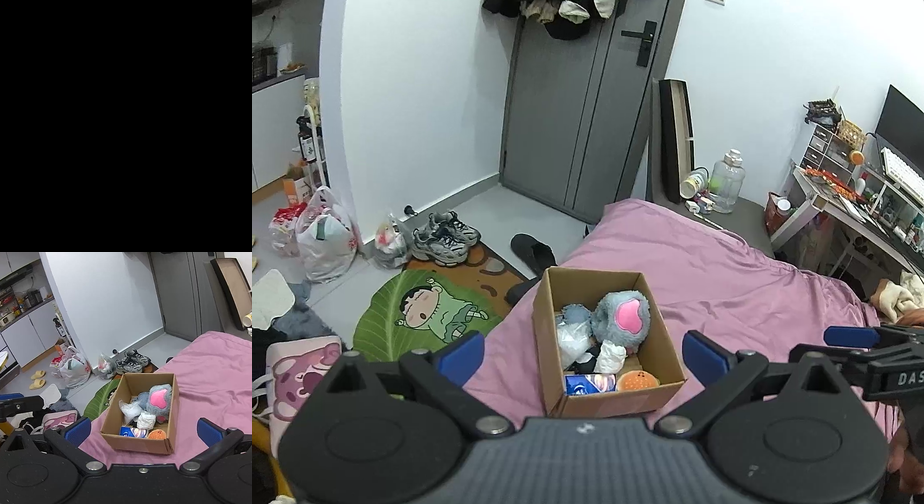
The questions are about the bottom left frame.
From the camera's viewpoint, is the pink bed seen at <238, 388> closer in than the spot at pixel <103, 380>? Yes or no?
yes
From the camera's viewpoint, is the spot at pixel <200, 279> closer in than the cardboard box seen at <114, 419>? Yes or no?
no
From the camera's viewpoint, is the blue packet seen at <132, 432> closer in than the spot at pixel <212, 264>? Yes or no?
yes
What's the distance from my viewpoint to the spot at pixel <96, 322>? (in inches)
53.9 in
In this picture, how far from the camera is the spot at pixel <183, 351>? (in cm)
65.4 cm
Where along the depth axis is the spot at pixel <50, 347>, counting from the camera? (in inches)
93.3 in
